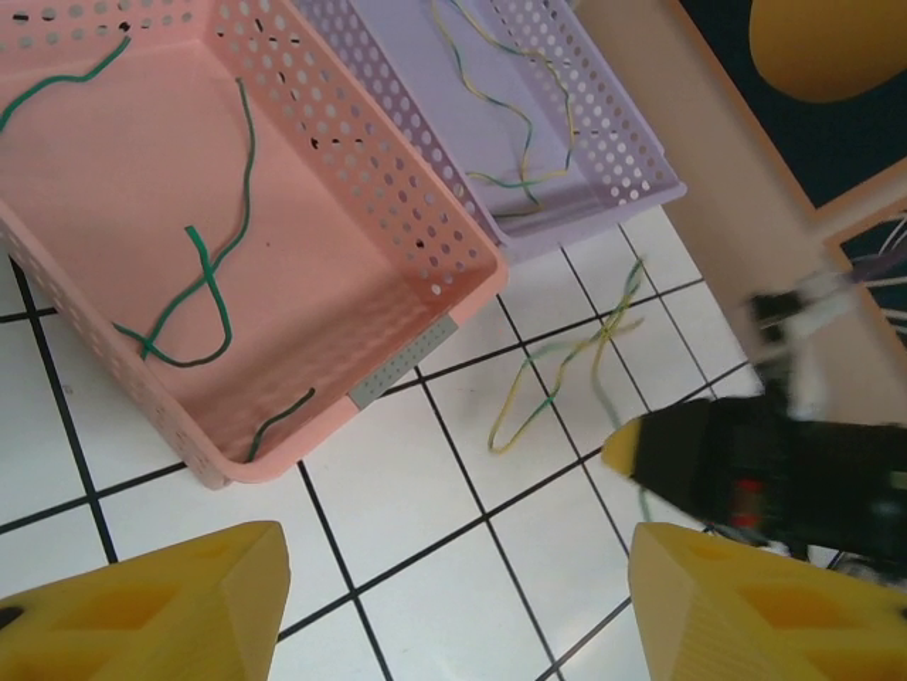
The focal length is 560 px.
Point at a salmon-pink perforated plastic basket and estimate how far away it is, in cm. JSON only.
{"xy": [360, 266], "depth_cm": 39.4}
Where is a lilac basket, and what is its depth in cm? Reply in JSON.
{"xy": [468, 135], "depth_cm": 51.0}
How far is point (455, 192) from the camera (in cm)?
37.0
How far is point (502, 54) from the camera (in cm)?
58.9
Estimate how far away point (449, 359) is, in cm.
40.4
